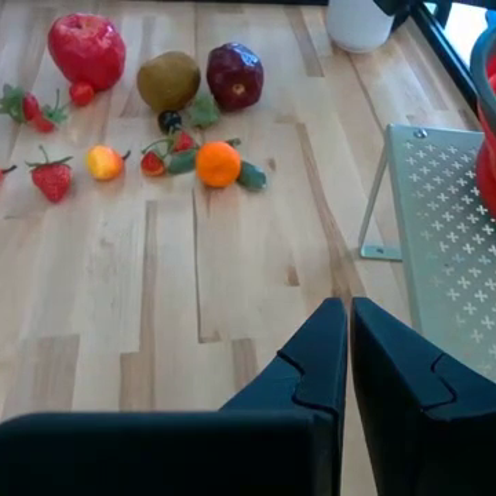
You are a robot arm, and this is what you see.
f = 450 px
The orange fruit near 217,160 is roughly 42 mm across.
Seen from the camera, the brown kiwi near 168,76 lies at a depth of 476 mm.
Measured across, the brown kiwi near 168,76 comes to 66 mm.
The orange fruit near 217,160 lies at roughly 425 mm from the camera.
